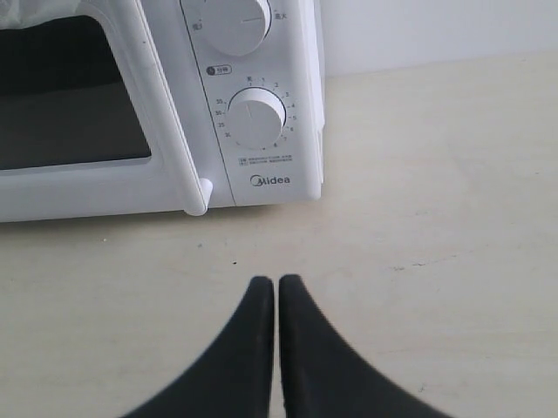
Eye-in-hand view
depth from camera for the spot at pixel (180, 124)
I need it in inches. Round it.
about 14 inches
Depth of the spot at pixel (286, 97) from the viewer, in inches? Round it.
about 13 inches
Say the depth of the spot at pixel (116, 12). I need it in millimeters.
about 275 millimeters
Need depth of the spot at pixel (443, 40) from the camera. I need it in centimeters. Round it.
about 63 centimeters
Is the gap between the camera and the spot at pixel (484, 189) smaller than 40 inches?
yes
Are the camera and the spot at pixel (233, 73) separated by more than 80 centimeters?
no
